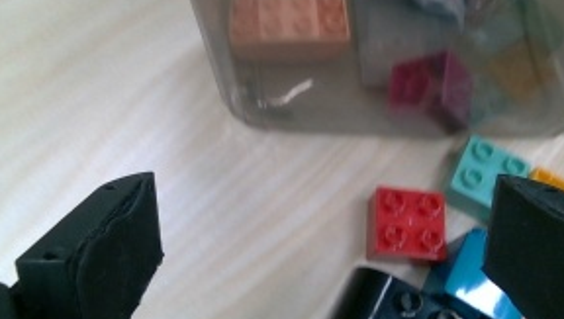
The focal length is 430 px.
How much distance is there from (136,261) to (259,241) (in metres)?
0.124

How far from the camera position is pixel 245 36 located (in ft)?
0.485

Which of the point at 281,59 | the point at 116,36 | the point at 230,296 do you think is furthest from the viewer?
the point at 116,36

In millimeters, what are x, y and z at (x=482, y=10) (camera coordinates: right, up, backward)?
(61, 45, -130)

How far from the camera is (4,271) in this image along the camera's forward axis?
194 mm

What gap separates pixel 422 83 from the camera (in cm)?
17.3

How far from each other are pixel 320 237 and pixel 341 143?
0.053m

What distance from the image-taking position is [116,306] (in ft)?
0.246

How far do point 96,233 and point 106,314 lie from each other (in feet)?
0.046

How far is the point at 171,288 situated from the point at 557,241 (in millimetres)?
161

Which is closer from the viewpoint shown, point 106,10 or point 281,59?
point 281,59

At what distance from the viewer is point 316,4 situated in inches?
5.11

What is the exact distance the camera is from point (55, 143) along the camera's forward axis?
222 millimetres

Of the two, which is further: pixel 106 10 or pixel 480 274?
pixel 106 10

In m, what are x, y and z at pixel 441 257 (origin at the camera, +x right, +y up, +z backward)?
(0.071, -0.043, -0.186)

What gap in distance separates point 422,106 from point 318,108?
4.7 cm

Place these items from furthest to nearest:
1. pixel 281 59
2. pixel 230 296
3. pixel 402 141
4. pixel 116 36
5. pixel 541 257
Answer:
pixel 116 36 → pixel 402 141 → pixel 230 296 → pixel 281 59 → pixel 541 257

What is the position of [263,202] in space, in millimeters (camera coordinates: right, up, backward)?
(-9, -22, -212)

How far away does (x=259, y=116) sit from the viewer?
0.206 metres

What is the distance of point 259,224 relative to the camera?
20.8 centimetres

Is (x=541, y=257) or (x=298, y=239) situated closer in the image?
(x=541, y=257)

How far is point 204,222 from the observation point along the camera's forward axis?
0.207 metres

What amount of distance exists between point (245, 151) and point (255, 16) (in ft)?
0.317
